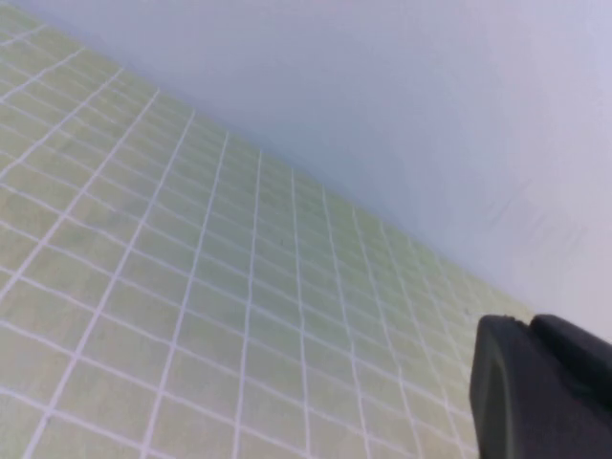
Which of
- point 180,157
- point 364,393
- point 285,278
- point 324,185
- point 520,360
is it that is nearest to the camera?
point 520,360

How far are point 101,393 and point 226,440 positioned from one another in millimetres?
71

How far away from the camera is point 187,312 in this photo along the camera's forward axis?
15.23 inches

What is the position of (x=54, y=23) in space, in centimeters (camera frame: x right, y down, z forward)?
(-29.0, -25.7, 68.4)

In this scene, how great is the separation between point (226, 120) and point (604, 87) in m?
0.476

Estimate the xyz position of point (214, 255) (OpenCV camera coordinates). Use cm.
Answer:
(-7.1, 1.1, 46.9)

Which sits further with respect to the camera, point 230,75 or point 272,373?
point 230,75

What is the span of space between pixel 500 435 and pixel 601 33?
2.444ft

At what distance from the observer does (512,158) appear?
2.536ft

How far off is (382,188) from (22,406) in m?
0.597

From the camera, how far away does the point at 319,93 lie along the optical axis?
0.727 meters

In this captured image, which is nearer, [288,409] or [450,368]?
[288,409]

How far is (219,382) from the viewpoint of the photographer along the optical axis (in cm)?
34.8

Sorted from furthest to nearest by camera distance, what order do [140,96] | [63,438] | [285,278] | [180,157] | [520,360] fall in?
[140,96], [180,157], [285,278], [63,438], [520,360]

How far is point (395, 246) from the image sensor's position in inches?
30.17

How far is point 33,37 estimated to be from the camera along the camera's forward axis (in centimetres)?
63.1

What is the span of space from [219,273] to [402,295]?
0.257m

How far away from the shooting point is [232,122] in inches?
29.23

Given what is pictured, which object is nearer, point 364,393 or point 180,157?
point 364,393

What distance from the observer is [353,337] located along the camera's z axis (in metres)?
0.494

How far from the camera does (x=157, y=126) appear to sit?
2.050 feet

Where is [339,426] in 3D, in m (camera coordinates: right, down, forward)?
(0.024, 0.121, 0.383)

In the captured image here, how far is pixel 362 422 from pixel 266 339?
0.087 m
